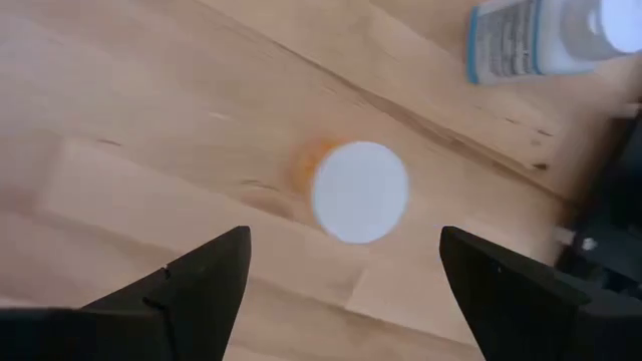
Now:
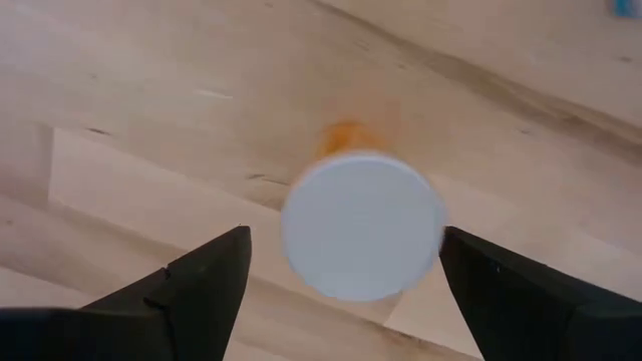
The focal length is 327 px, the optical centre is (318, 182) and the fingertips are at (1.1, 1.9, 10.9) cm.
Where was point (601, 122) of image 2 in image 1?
[471, 144]
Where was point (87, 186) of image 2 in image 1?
[88, 193]
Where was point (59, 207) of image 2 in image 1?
[53, 216]
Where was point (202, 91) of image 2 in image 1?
[208, 113]
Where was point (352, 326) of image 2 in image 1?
[319, 311]
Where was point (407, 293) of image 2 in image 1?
[366, 272]
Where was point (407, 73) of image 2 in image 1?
[360, 109]
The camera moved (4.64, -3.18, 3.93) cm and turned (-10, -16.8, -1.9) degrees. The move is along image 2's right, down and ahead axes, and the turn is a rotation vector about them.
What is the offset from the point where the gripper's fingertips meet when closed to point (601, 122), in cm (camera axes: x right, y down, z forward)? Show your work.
Match in image 1: (471, 144)
Lens distortion: small
Without the rotation = (471, 144) rotated by (10, 16.8, 1.9) degrees = (624, 77)
Parallax in y = 77 − 122 = -45 px
Pixels from centre = 77 − 182 = -105 px
Depth = (focal length × move down − pixels from centre × move ahead) / parallax = (327 × (-3.18) − (-105) × 3.93) / (-45) = (-1039.86 − (-412.65)) / (-45) = -627.21 / (-45) = 13.9 cm
Right of the camera ≈ 12.2 cm
Down from the camera ≈ -2.6 cm
Offset = (right, down, depth) − fingertips = (12.2, -2.6, 13.9) − (1.1, 1.9, 10.9) = (11.1, -4.5, 3.0) cm
If I closed now, would that point be between the fingertips? no
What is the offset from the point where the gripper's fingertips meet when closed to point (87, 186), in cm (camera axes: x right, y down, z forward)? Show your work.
Match in image 1: (88, 193)
Lens distortion: small
Without the rotation = (88, 193) rotated by (10, 16.8, 1.9) degrees = (209, 132)
Parallax in x = 209 − 87 = 122 px
Pixels from centre = 209 − 318 = -109 px
Depth = (focal length × move right − pixels from centre × move ahead) / parallax = (327 × 4.64 − (-109) × 3.93) / 122 = (1517.28 − (-428.37)) / 122 = 1945.65 / 122 = 15.9 cm
Right of the camera = (x − centre x) × depth / focal length = (87 − 318) × 15.9 / 327 = -11.2 cm
Down from the camera = (y − centre y) × depth / focal length = (186 − 182) × 15.9 / 327 = 0.2 cm
Offset = (right, down, depth) − fingertips = (-11.2, 0.2, 15.9) − (1.1, 1.9, 10.9) = (-12.3, -1.7, 5.0) cm
If I closed now, would that point be between the fingertips? no
